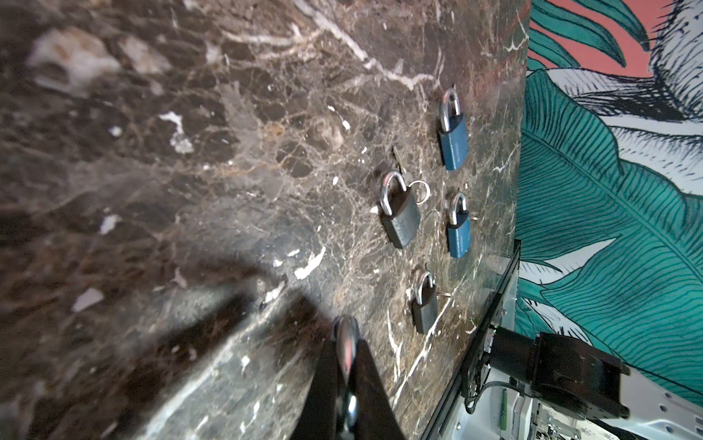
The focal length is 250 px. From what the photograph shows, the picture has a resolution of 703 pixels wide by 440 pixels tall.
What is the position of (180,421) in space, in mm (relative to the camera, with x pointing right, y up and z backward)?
(-59, -71, -89)

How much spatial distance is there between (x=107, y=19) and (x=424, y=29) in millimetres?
187

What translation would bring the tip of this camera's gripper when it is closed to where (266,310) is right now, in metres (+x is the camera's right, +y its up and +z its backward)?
(-0.034, 0.010, -0.016)

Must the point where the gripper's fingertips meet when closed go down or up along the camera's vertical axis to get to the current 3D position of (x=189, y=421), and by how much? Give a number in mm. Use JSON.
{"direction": "down", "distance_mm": 22}

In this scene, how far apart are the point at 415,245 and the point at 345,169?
105 mm

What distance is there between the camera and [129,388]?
0.077 m

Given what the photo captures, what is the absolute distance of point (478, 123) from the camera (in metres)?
0.297

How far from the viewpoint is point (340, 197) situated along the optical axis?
0.137 m

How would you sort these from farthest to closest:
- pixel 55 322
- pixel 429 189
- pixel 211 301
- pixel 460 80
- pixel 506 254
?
1. pixel 506 254
2. pixel 460 80
3. pixel 429 189
4. pixel 211 301
5. pixel 55 322

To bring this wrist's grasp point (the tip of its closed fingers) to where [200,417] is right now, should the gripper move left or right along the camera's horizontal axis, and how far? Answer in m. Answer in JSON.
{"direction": "left", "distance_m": 0.054}

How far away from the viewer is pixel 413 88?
18.0 centimetres

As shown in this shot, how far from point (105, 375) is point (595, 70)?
0.718 metres

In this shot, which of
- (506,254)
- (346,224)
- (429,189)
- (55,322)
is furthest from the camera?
(506,254)

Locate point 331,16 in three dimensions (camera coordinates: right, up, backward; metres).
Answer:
(-0.006, 0.089, -0.120)

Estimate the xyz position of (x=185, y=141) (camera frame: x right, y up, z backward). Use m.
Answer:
(-0.052, 0.022, -0.081)

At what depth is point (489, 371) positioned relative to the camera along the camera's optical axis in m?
0.406

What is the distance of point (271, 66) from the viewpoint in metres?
0.100

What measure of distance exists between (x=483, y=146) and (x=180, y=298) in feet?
1.145

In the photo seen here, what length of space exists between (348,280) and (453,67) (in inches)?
8.12

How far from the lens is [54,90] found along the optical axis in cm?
6.0

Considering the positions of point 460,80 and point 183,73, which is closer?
point 183,73

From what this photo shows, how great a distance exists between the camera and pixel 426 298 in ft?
0.711

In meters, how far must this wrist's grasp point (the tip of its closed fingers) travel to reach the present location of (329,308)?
0.047

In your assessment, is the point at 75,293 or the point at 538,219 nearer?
the point at 75,293

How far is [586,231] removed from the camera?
0.527m
